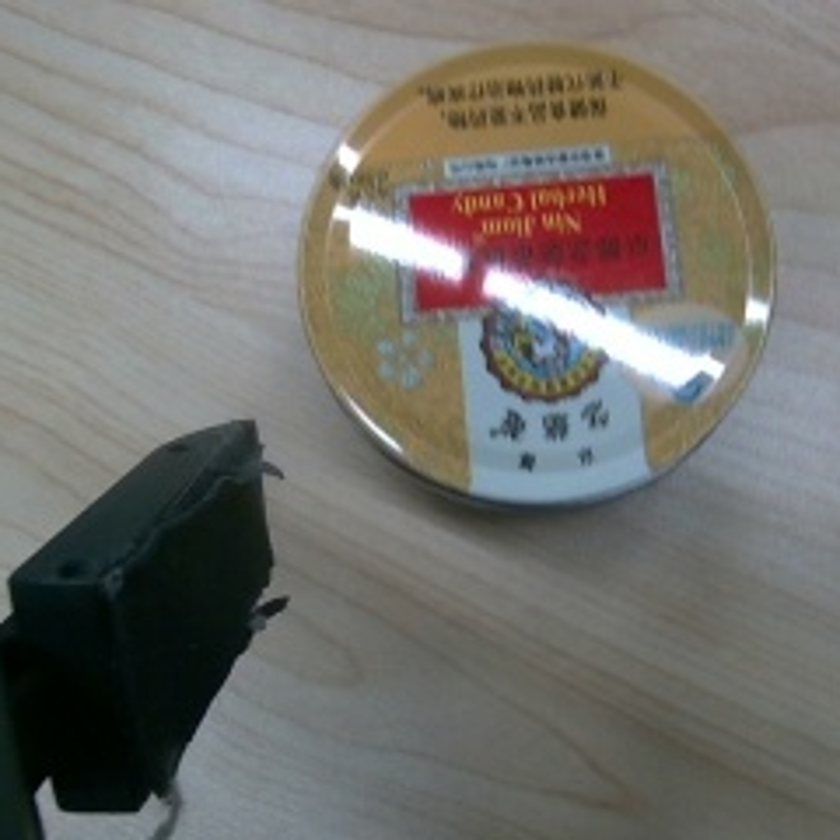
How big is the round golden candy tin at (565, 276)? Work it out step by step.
Actual span ≈ 6.8 cm
Endpoints: (302, 276), (771, 276)
Span in pixels = 771 − 302 = 469 px
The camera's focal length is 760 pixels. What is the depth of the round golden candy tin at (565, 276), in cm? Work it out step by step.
Distance from the camera = focal length × actual span / span in pixels = 760 × 6.8 / 469 = 11.0 cm
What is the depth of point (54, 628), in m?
0.062
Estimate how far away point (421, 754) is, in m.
0.122
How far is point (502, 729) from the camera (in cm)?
12.2
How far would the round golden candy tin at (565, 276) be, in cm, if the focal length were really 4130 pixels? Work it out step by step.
Distance from the camera = focal length × actual span / span in pixels = 4130 × 6.8 / 469 = 59.9 cm
